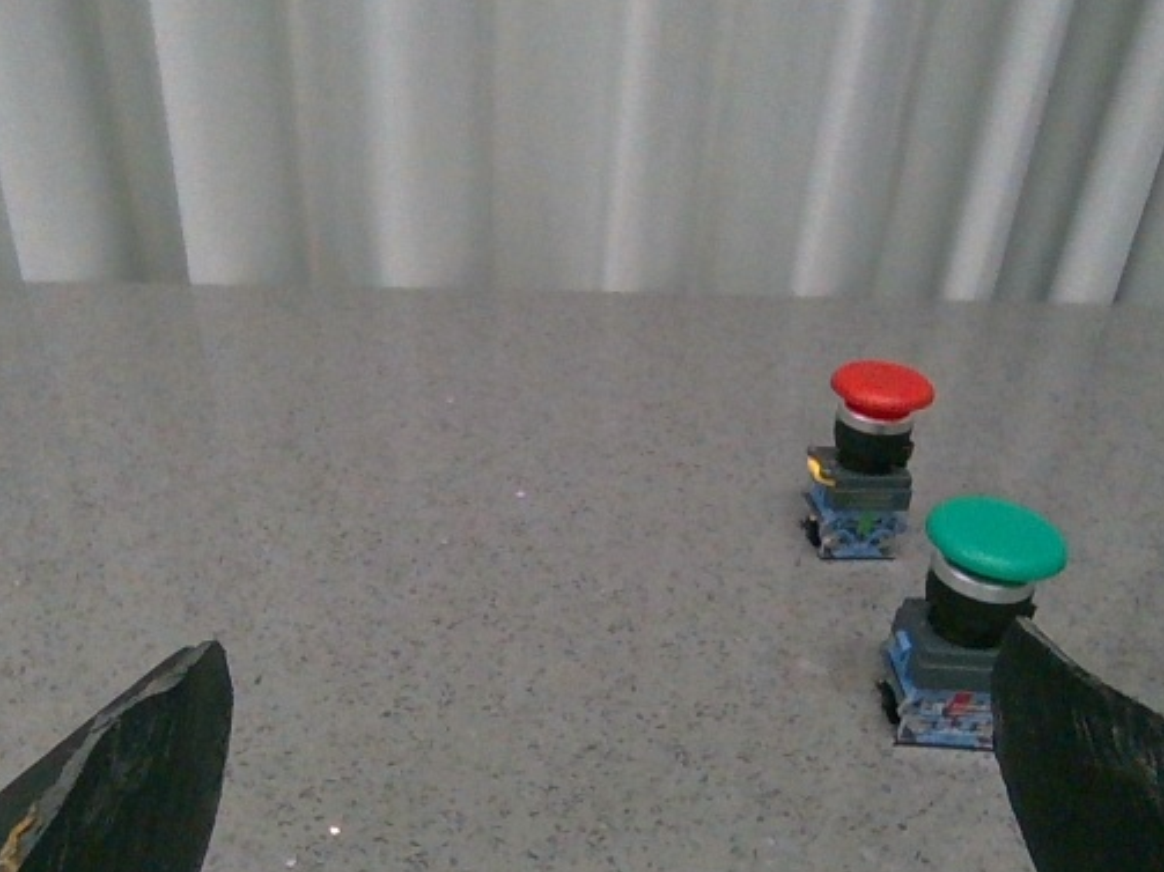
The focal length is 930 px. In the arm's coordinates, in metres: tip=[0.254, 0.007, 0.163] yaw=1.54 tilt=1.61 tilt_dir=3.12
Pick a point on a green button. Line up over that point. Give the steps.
Green button: at (1003, 542)
Where the gripper would land: below the image
Gap right in the image ≈ 0.131 m
Gap up in the image ≈ 0.139 m
Image right, in the arm's axes = (cos(yaw), sin(yaw)) = (cos(1.54), sin(1.54)) = (0.031, 1.000)
Image up, in the arm's axes = (-sin(yaw), cos(yaw)) = (-1.000, 0.031)
Move = gap right × image right + gap up × image up = 0.131 × (0.031, 1.000) + 0.139 × (-1.000, 0.031) = (-0.135, 0.135) m
Goal = tip + move = (0.254, 0.007) + (-0.135, 0.135) = (0.119, 0.142) m
Length of the move = √((-0.135)² + 0.135²) = 0.191 m
Lined up already (within 0.02 m)? 0.191 ≥ 0.02, so no
